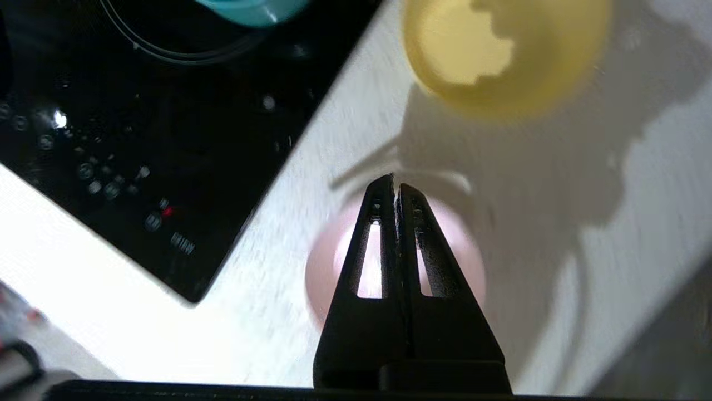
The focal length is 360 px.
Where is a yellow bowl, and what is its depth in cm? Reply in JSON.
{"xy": [503, 53], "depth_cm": 25.8}
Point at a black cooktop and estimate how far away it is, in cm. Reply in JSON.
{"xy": [162, 98], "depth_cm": 29.4}
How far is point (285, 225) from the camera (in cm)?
29.4
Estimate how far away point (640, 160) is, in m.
0.255
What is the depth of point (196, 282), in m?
0.307
